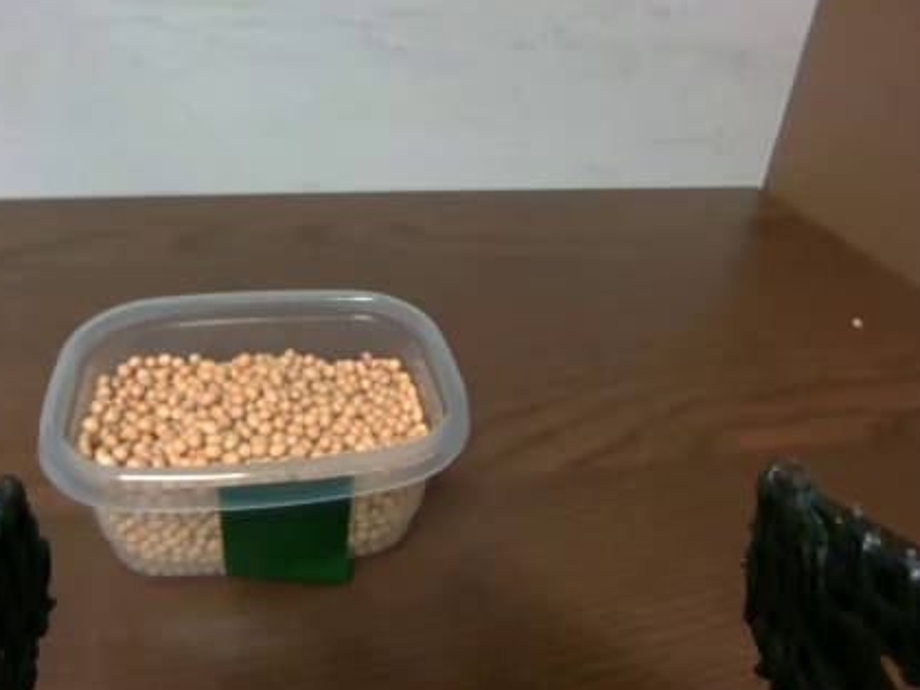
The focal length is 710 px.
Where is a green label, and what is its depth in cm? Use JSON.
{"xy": [285, 537], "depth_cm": 25.9}
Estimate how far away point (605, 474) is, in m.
0.34
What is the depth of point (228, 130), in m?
0.57
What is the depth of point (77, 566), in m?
0.28
